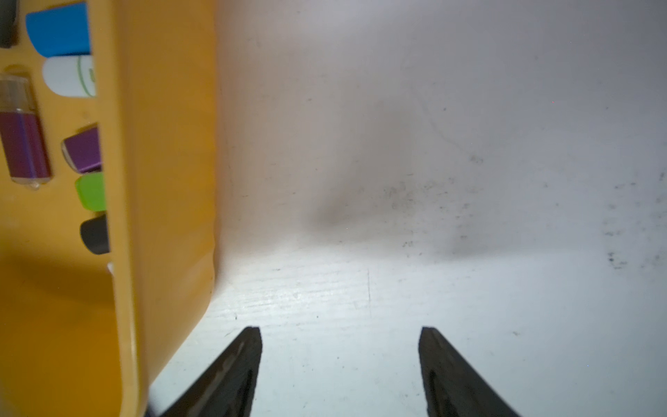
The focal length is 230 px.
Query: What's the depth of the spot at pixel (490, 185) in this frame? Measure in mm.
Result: 117 mm
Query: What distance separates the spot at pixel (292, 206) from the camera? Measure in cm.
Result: 12.5 cm
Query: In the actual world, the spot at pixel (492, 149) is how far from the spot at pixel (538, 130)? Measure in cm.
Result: 2.2 cm
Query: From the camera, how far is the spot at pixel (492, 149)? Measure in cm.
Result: 11.3 cm
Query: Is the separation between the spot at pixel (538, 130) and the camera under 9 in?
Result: yes
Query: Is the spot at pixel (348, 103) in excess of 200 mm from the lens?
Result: no
